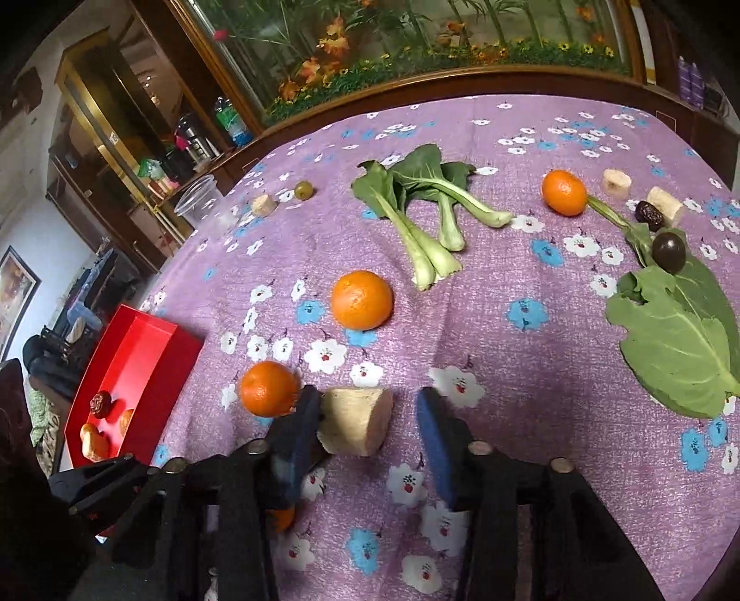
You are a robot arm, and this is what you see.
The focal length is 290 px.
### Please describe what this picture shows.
A dark two-jawed gripper reaches over a purple floral tablecloth on which oranges, leafy greens, pale cylindrical chunks and small dark items are spread, with a red box to the left.

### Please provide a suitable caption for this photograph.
Gripper above produce on a floral tablecloth

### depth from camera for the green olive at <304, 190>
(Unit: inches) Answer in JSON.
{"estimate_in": 12.3}

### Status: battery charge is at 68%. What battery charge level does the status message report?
The reported battery charge is 68%.

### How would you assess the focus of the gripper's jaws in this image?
The gripper's jaws appear somewhat blurred.

